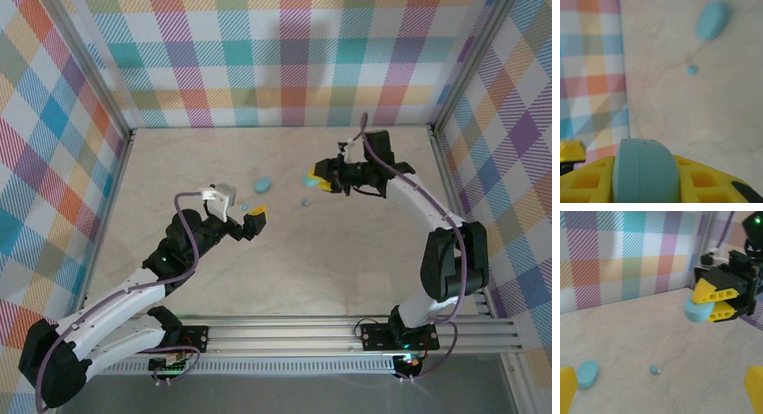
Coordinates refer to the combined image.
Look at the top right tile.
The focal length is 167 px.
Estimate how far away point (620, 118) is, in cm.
82.8
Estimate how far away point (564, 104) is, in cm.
71.0
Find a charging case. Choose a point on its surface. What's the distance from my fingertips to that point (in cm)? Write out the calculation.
Where the fingertips would meet: at (643, 164), depth: about 9.3 cm
Charging case: at (646, 171), depth: about 6.8 cm
Ahead = object depth - fingertip depth = 6.8 - 9.3 = -2.5 cm
Right of the fingertips: about 0.1 cm
Down from the fingertips: about -0.7 cm
Total distance = sqrt(ahead^2 + right^2 + down^2) = sqrt((-2.5)^2 + 0.1^2 + (-0.7)^2) = 2.6 cm
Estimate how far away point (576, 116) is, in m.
0.739
